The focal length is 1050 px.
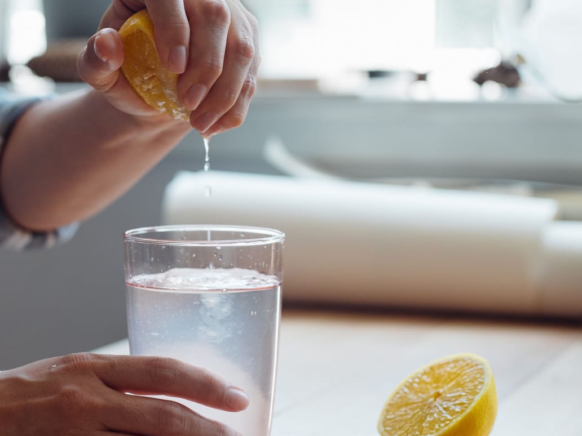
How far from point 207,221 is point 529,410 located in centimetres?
59

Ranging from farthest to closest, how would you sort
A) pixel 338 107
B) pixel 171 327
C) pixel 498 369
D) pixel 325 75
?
pixel 325 75, pixel 338 107, pixel 498 369, pixel 171 327

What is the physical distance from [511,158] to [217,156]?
534 millimetres

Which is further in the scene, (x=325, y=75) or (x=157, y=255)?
(x=325, y=75)

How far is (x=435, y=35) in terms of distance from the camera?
7.13ft

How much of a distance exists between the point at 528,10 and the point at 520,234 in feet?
2.28

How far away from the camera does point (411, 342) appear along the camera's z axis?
3.96 feet

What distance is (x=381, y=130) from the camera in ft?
6.04

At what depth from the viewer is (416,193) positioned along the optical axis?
1.40 m

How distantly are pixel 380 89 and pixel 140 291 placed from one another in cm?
126

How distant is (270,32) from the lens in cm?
229

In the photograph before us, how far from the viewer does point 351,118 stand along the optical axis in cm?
185

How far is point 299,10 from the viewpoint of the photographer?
226 centimetres

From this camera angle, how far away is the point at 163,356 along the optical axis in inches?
27.3

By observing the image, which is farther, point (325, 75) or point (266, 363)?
point (325, 75)

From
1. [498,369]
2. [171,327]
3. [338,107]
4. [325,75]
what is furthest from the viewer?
[325,75]

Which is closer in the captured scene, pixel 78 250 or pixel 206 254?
pixel 206 254

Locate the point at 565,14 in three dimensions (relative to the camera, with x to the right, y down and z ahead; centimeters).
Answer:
(44, -33, 174)

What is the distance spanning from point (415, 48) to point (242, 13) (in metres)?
1.42

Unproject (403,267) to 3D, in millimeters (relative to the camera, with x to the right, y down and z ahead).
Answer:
(141, 63, 1339)

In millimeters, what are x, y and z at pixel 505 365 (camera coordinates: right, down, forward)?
(218, 151, 1091)

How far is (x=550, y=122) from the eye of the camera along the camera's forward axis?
68.5 inches

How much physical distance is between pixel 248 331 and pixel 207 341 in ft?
0.10
